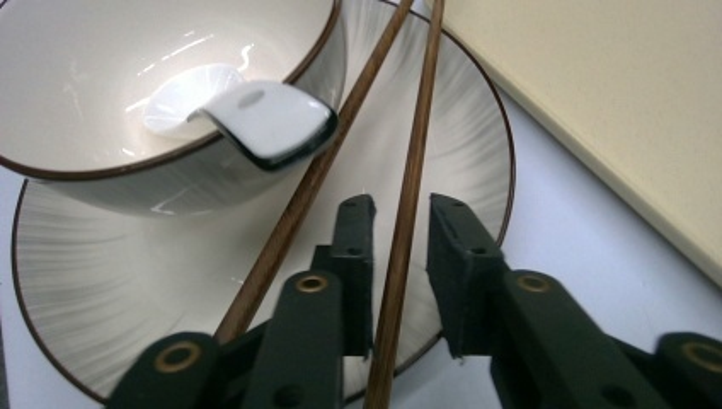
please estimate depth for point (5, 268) 160 mm from the camera.
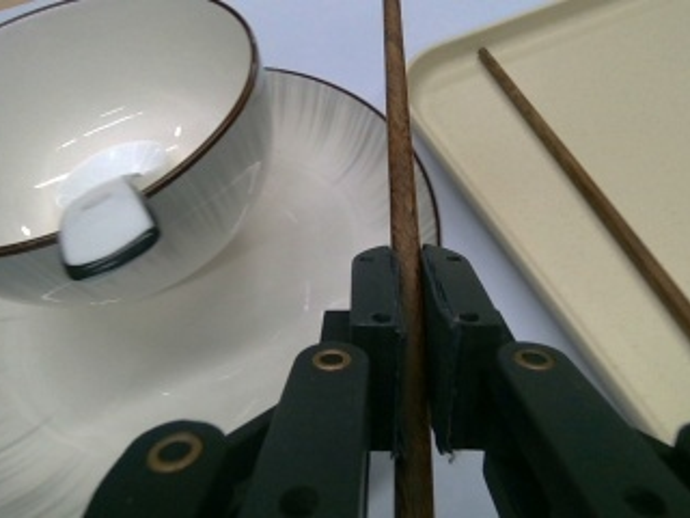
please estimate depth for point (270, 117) 150 mm from the camera.
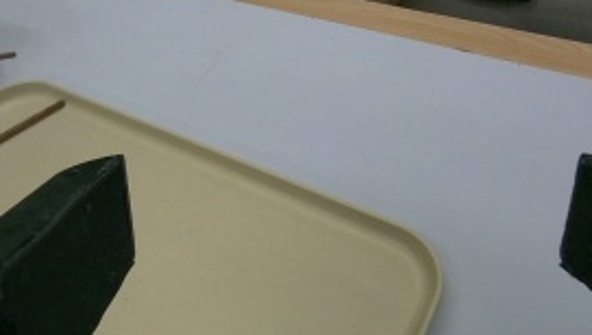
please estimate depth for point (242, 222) 286 mm from the camera.
